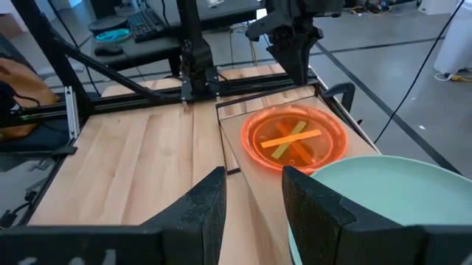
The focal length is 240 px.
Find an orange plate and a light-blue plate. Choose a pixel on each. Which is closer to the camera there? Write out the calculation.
Orange plate: pixel (293, 135), depth ≈ 39.0 cm
Light-blue plate: pixel (418, 194), depth ≈ 25.5 cm
Comparison: 25.5 < 39.0
Closer: light-blue plate
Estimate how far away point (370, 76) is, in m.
2.425
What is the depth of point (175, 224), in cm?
5.8
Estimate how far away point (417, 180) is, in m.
0.259
